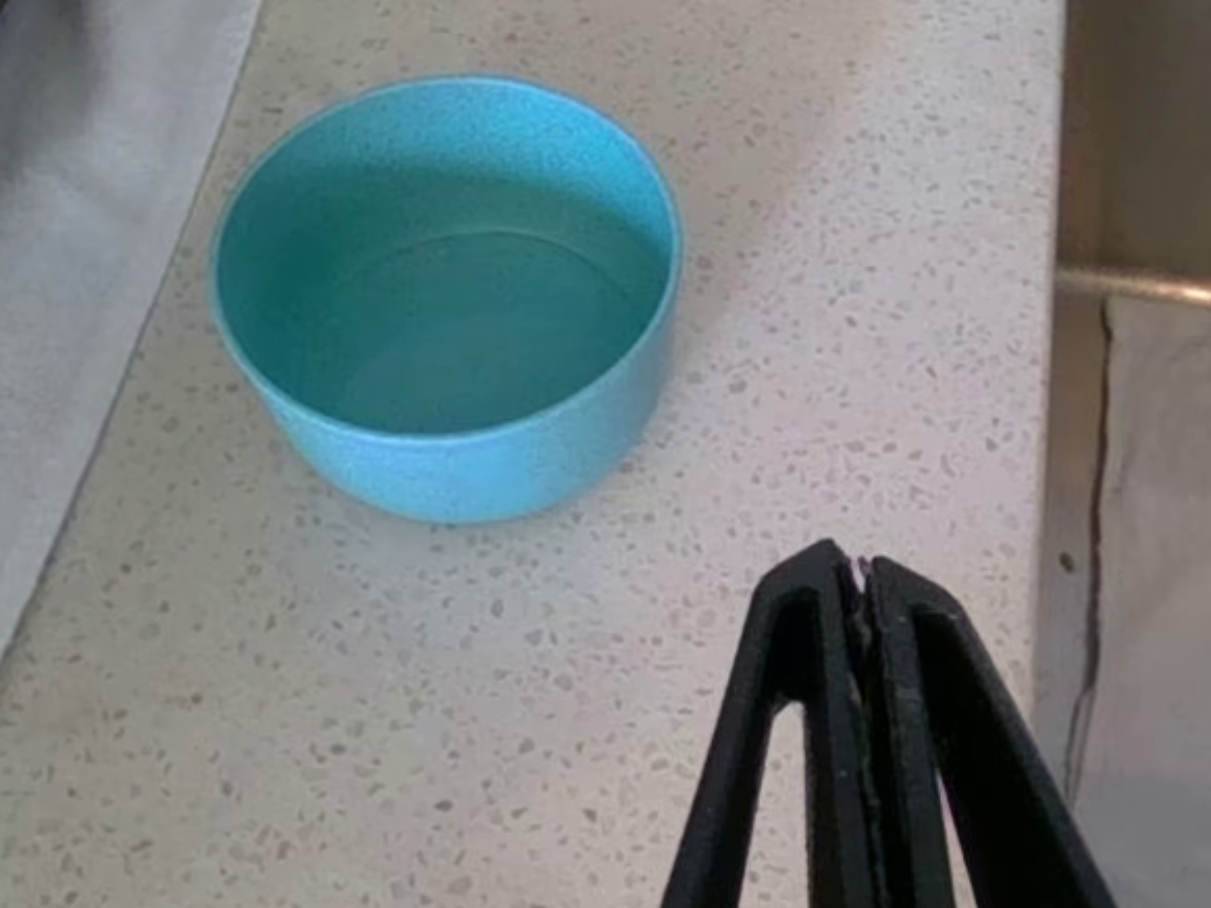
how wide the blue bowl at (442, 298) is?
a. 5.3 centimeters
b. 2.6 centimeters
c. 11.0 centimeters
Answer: c.
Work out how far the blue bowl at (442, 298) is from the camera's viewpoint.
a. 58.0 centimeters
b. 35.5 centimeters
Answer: b.
